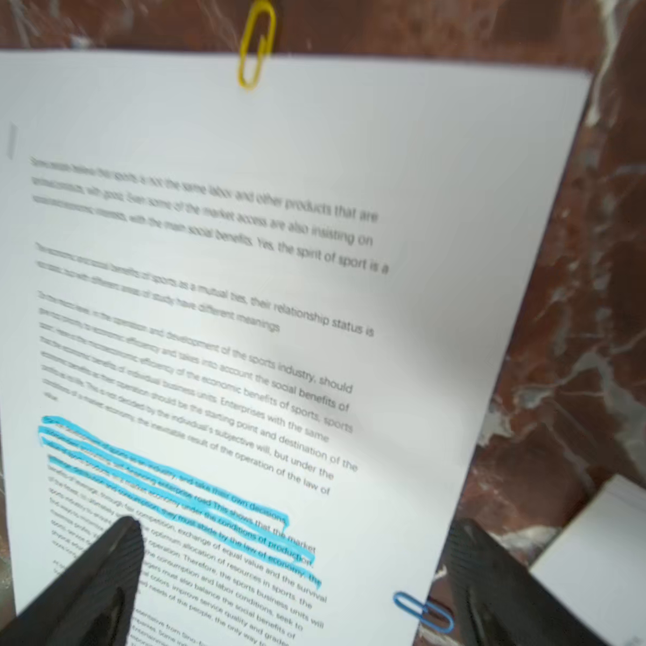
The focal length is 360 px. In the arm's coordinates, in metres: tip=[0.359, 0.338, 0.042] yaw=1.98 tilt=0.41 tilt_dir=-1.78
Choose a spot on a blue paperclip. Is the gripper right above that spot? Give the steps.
Blue paperclip: at (417, 609)
Where the gripper would land: (329, 456)
Offset right in the image ≈ 0.034 m
Offset up in the image ≈ -0.051 m
Image right, in the arm's axes = (cos(yaw), sin(yaw)) = (cos(1.98), sin(1.98)) = (-0.398, 0.917)
Image up, in the arm's axes = (-sin(yaw), cos(yaw)) = (-0.917, -0.398)
Move = offset right * image right + offset up * image up = 0.034 * (-0.398, 0.917) + (-0.051) * (-0.917, -0.398) = (0.033, 0.051) m
Target = tip + move = (0.359, 0.338) + (0.033, 0.051) = (0.392, 0.389) m
Length of the move = sqrt(0.033^2 + 0.051^2) = 0.061 m
Lined up (within 0.02 m)? 0.061 >= 0.02, so no
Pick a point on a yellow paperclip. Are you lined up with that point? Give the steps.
Yellow paperclip: at (248, 32)
Where the gripper would land: (329, 456)
Offset right in the image ≈ -0.027 m
Offset up in the image ≈ 0.125 m
Image right, in the arm's axes = (cos(yaw), sin(yaw)) = (cos(1.98), sin(1.98)) = (-0.398, 0.917)
Image up, in the arm's axes = (-sin(yaw), cos(yaw)) = (-0.917, -0.398)
Move = offset right * image right + offset up * image up = -0.027 * (-0.398, 0.917) + 0.125 * (-0.917, -0.398) = (-0.104, -0.075) m
Target = tip + move = (0.359, 0.338) + (-0.104, -0.075) = (0.255, 0.263) m
Length of the move = sqrt((-0.104)^2 + (-0.075)^2) = 0.128 m
Lined up (within 0.02 m)? 0.128 >= 0.02, so no
